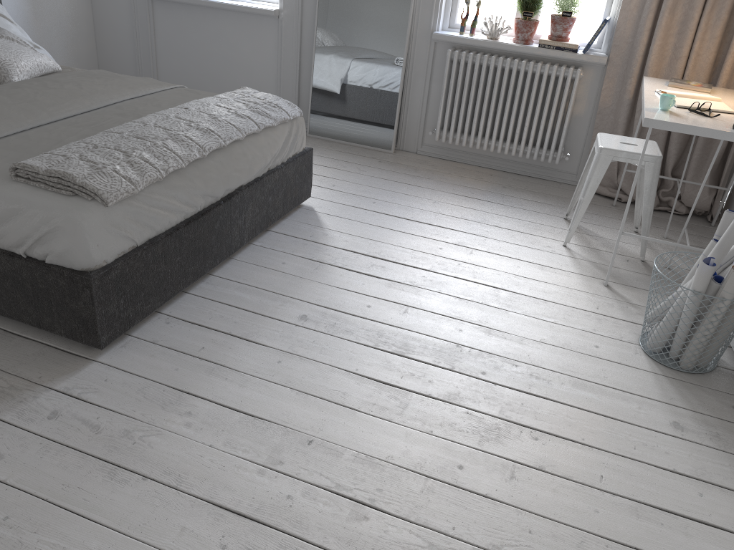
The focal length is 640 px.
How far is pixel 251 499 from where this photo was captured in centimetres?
170

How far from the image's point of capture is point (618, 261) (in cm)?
321

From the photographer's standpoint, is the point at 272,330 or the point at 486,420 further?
the point at 272,330

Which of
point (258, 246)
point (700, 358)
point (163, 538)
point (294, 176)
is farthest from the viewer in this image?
point (294, 176)

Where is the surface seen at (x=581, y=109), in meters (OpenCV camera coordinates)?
(1.36, -1.03, 4.02)

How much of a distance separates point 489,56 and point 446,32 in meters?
0.34

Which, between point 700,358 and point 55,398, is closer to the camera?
point 55,398

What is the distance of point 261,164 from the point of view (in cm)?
282

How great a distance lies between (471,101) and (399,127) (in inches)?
22.8

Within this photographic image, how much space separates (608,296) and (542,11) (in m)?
2.05

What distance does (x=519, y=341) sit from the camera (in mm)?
2487

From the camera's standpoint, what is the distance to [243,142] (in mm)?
2742

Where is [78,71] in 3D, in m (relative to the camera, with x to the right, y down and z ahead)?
(-1.51, -1.05, 3.32)

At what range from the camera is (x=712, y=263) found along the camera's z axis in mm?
2152

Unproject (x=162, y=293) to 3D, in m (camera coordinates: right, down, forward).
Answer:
(-0.77, 0.08, 2.40)

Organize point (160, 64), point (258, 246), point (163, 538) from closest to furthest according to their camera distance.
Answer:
point (163, 538) → point (258, 246) → point (160, 64)

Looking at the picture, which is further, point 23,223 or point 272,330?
point 272,330

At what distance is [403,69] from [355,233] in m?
1.54

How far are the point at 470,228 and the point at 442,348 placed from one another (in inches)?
46.4

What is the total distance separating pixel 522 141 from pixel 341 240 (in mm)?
1632

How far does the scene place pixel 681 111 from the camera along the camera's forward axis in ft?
9.24

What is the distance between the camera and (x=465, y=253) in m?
3.15

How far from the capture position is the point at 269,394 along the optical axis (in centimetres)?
208
